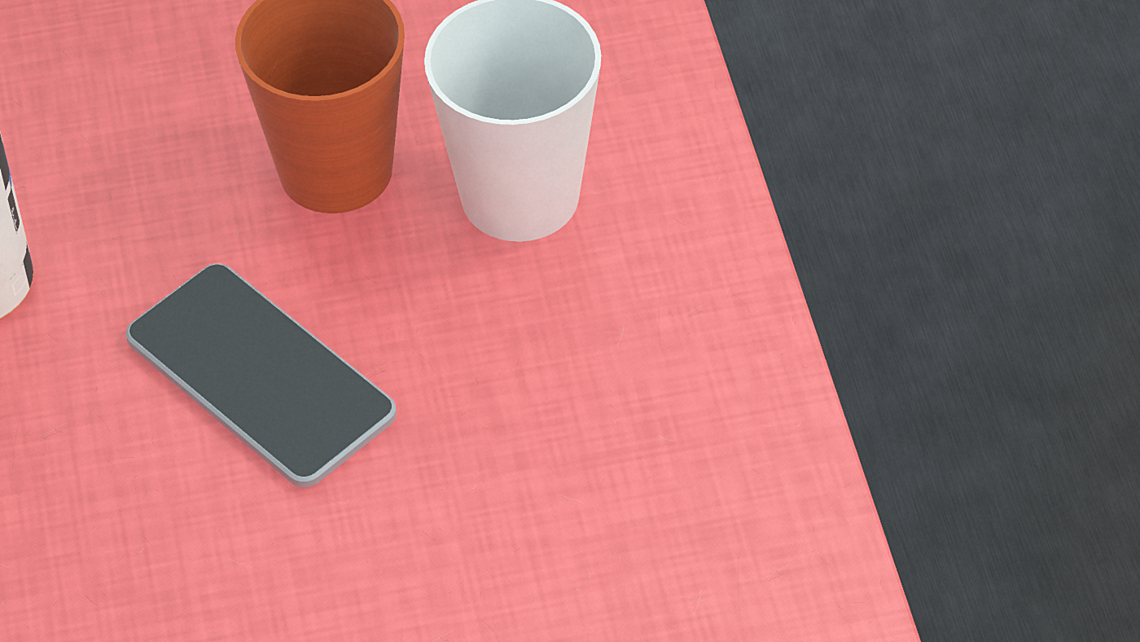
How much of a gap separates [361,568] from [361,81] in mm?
291

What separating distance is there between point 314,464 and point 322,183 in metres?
0.169

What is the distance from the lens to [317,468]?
1630mm

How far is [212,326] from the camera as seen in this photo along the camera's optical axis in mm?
1687

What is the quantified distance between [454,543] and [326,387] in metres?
0.114

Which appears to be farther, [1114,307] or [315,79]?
[1114,307]

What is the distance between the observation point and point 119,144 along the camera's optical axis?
5.830ft

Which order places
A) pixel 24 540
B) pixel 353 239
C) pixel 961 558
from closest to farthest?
1. pixel 24 540
2. pixel 353 239
3. pixel 961 558

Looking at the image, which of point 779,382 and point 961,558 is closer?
point 779,382

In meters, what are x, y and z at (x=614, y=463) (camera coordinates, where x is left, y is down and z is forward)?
(-0.022, 0.072, 1.637)

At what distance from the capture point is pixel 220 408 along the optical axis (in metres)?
1.654

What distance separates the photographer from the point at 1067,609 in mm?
2686

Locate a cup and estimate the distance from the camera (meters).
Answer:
(515, 82), 1.728 meters

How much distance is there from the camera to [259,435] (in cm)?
164.3

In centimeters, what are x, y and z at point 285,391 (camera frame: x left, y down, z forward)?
(14.6, 3.6, 166.0)

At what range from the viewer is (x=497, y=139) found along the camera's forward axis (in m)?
1.647

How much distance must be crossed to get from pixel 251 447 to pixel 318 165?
0.525ft

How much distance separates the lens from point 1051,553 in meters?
2.720
